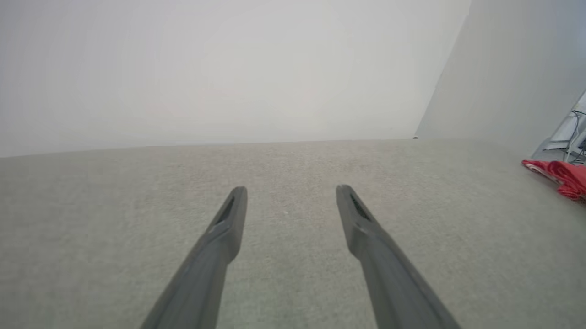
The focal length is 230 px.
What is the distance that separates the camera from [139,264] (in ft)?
0.56

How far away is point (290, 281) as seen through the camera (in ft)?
0.56

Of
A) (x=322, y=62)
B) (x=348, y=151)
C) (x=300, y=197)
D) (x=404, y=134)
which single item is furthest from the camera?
(x=404, y=134)

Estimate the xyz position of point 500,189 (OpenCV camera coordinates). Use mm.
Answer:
(301, 49, 315)

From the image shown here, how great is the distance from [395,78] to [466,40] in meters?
0.22

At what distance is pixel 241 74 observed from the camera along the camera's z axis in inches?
19.09

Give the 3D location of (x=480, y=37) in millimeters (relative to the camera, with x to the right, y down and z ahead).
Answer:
(496, -314, 571)

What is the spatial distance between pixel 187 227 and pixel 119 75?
0.38 meters

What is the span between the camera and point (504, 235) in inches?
9.31

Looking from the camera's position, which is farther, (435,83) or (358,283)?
(435,83)

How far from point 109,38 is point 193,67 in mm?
144

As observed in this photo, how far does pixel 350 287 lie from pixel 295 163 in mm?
176

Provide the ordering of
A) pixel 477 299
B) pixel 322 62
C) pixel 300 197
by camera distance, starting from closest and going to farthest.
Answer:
pixel 477 299
pixel 300 197
pixel 322 62

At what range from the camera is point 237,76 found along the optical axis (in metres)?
0.49

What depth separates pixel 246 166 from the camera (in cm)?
29.9

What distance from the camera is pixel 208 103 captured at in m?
0.49

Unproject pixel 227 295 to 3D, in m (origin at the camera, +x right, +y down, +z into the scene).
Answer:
(-0.047, 0.100, 0.157)

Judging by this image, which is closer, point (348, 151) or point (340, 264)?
point (340, 264)

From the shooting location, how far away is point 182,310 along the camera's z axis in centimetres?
5.4

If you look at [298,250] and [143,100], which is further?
[143,100]

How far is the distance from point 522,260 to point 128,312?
34.5cm

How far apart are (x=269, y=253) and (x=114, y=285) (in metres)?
0.12

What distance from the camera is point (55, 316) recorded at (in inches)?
5.24
